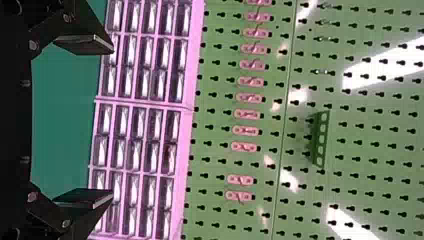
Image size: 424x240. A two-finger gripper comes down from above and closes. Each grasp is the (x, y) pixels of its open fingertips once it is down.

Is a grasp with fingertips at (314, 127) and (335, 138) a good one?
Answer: Yes

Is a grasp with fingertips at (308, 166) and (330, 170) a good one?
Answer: No

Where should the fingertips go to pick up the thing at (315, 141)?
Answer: [[312, 138], [335, 143]]

